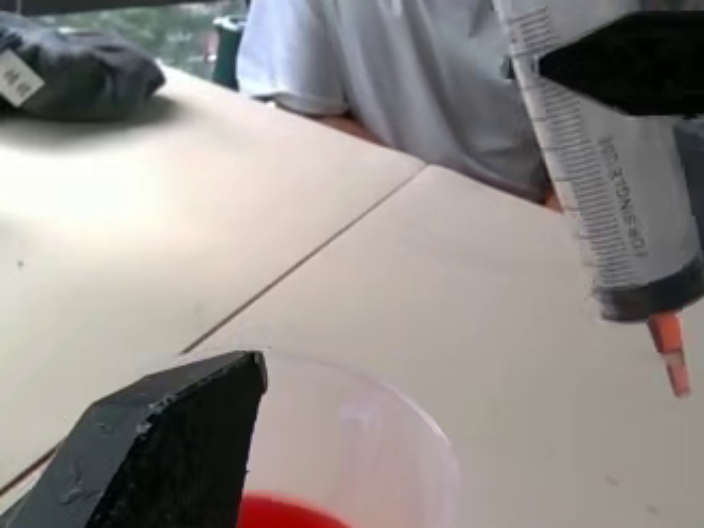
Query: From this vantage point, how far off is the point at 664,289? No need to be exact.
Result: About 10 inches from the camera.
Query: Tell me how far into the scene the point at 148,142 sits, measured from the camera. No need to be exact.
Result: 26 inches from the camera.
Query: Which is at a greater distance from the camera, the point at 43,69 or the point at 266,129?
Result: It would be the point at 266,129.
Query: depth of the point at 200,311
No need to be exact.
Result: Depth: 18 inches.
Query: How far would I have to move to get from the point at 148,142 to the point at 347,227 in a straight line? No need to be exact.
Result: I get 7 inches.
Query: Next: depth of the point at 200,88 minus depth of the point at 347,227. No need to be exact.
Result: By about 7 inches.
